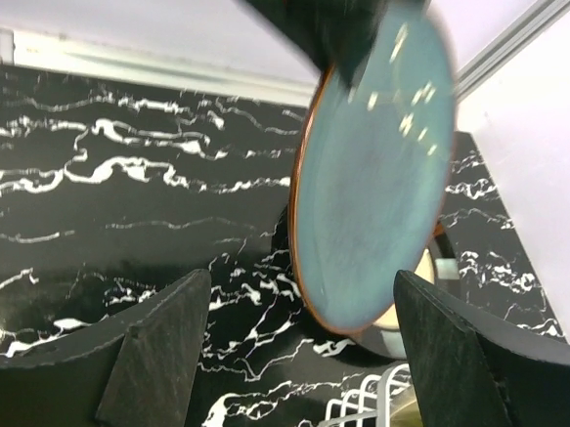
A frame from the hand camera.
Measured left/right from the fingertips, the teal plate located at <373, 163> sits 4.6cm right.
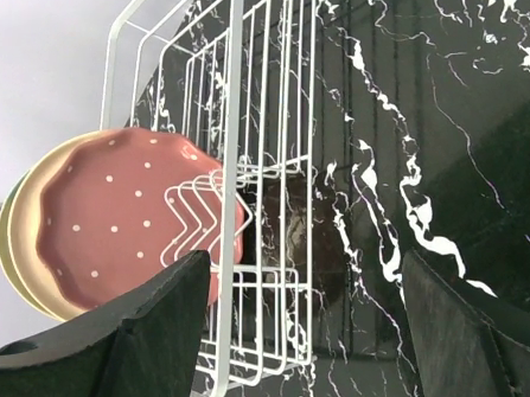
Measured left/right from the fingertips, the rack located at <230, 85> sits 5.7cm left.
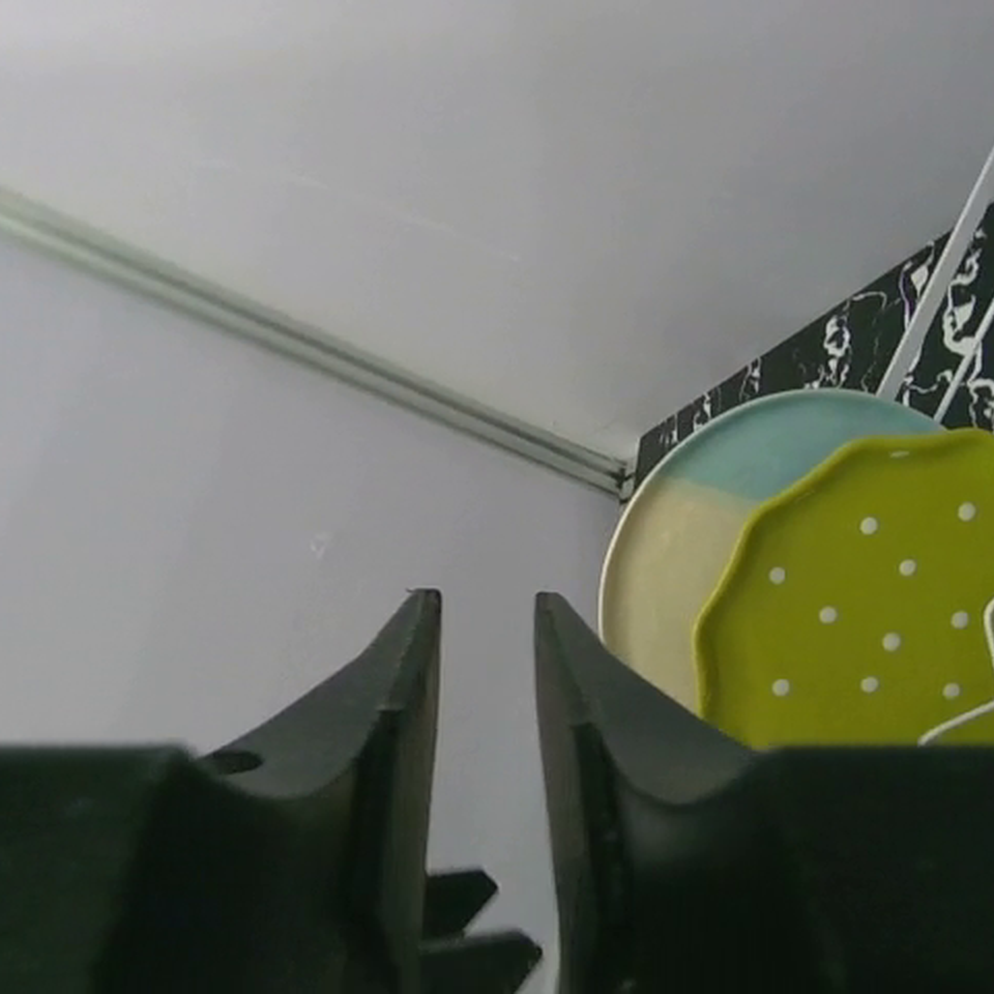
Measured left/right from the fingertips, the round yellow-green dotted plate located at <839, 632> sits 14.4cm right.
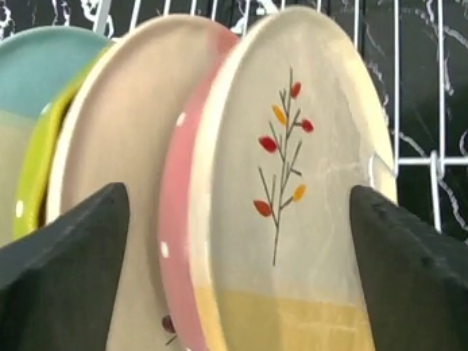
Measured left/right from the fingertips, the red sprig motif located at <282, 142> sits 1.6cm right.
